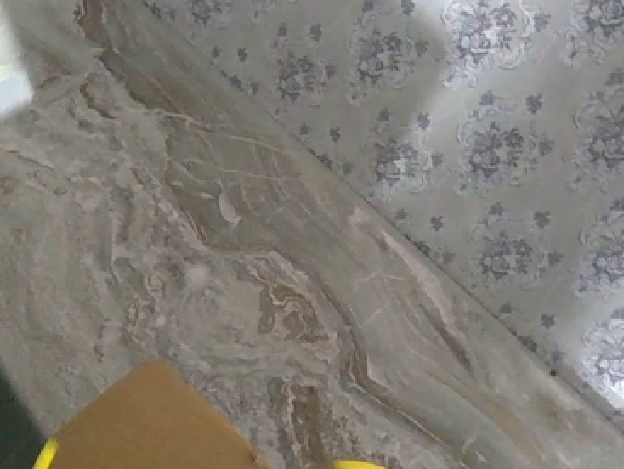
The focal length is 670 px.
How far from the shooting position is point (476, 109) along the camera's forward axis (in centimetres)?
50.0

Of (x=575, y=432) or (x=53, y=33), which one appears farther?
(x=53, y=33)

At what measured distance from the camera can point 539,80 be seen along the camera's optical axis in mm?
466

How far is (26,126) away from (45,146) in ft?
0.077

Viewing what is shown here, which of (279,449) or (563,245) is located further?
(563,245)

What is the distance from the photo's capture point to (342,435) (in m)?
0.413

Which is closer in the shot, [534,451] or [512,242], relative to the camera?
[534,451]

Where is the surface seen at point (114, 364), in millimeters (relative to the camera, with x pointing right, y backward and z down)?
(-116, -382, 77)

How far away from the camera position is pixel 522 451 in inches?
18.22

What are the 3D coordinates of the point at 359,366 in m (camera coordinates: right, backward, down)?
(0.032, -0.454, 0.090)

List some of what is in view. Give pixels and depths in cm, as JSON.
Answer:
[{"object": "box", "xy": [131, 439], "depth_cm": 18.7}]

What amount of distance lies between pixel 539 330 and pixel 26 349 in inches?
15.31

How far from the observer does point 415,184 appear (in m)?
0.558

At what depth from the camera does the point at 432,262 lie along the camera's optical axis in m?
0.554

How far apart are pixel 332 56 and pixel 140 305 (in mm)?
268

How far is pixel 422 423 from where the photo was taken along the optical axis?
44.4 cm

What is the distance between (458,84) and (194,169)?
0.680 ft

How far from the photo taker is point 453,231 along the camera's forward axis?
21.88 inches
